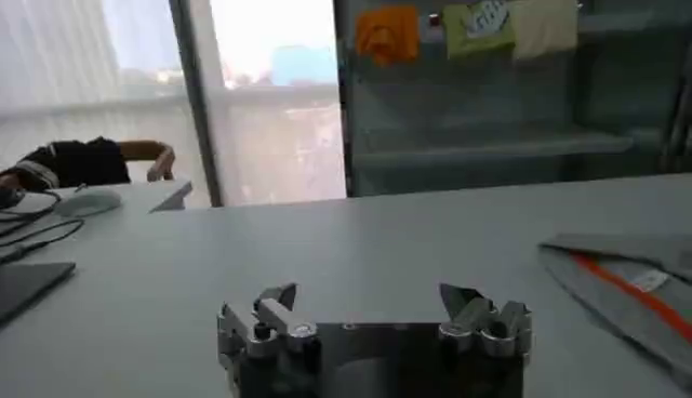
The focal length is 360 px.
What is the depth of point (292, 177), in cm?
179.9
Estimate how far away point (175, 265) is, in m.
0.44
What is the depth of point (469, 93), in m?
1.44
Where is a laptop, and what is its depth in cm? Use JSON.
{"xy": [27, 281], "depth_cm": 40.5}
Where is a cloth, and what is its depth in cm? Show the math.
Position in the image: (387, 24)
Edges: (357, 35), (418, 35)
Size in the image = 418 - 357 = 61 px
True size ≈ 17.7 cm
Depth = focal length * true size / size in the image = 360 * 17.7 / 61 = 104.5 cm
